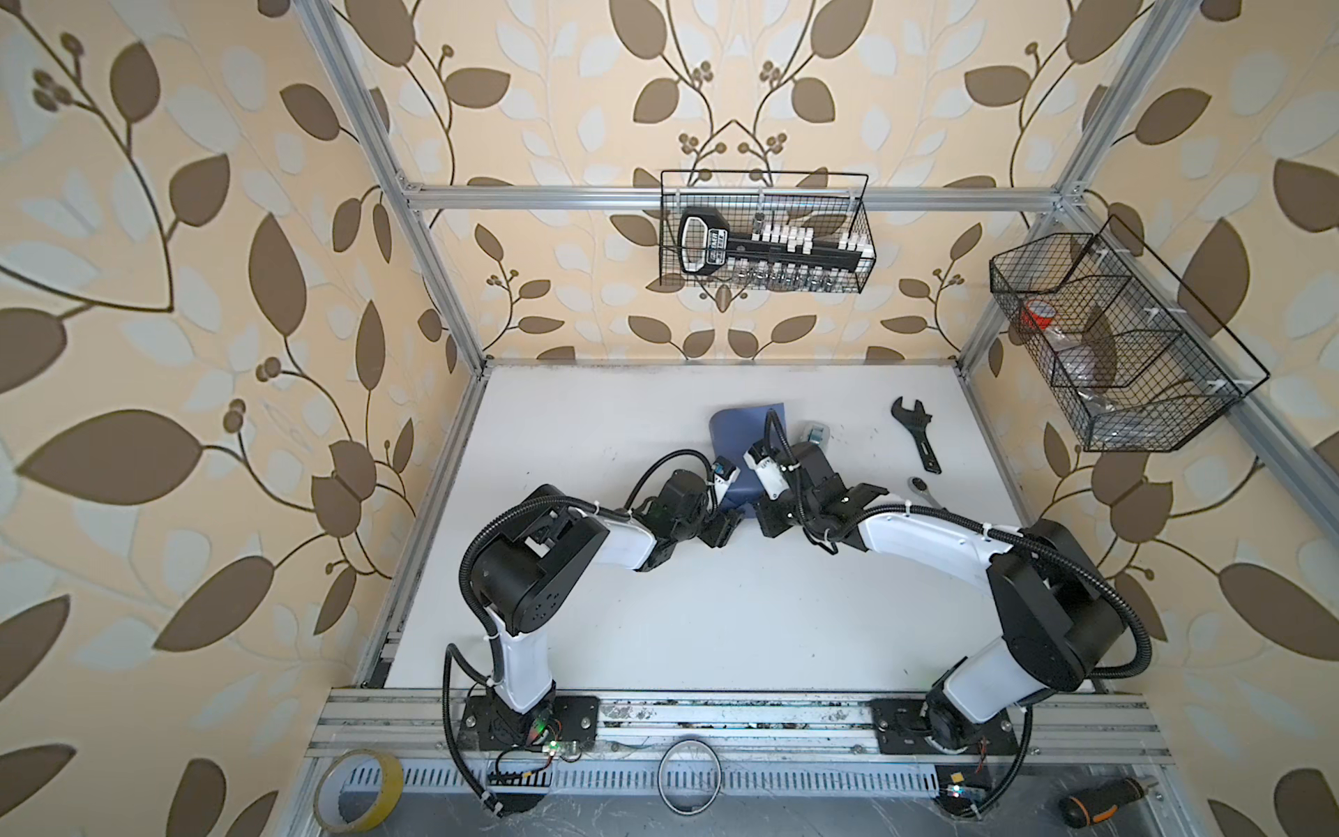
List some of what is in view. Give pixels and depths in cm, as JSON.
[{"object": "black adjustable wrench", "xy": [916, 419], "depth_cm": 110.7}, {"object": "orange black screwdriver", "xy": [1084, 807], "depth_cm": 66.5}, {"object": "black socket set rail", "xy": [707, 243], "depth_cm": 85.1}, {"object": "red capped plastic item", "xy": [1037, 310], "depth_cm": 89.5}, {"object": "grey ring", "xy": [666, 752], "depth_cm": 69.2}, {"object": "red handled ratchet wrench", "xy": [915, 483], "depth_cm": 100.3}]
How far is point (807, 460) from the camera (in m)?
0.70
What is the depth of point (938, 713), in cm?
65.8
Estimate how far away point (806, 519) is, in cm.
70.4
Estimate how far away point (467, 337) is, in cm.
119.1
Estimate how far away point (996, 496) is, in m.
1.00
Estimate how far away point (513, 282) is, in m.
1.09
